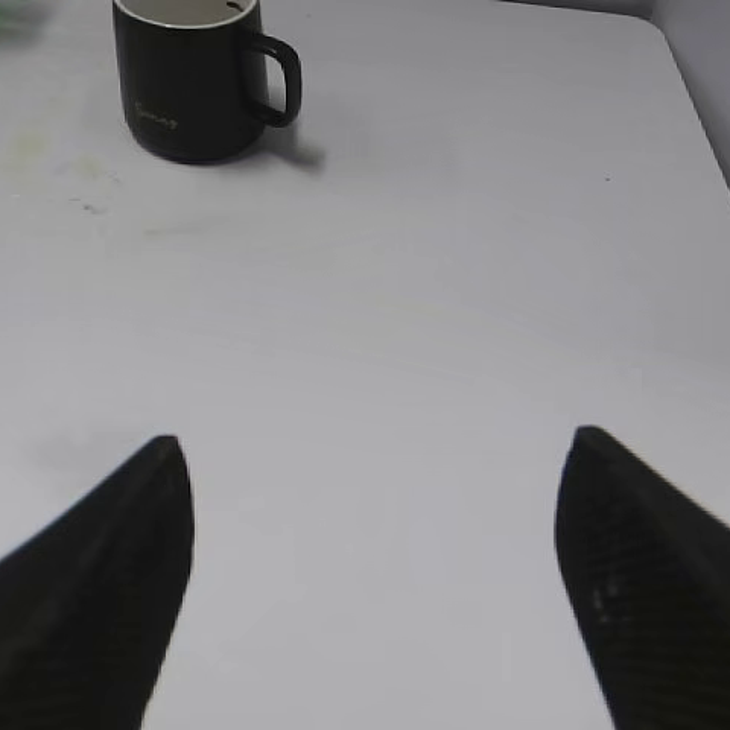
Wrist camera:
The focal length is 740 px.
Give the sideways, vertical and forward/back distances from the fingertips to the squat black ceramic mug at pixel (190, 53). Answer in centimetres. Return JSON. Count right and up and forward as positive.

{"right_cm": -9.5, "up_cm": 4.5, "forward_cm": 33.1}

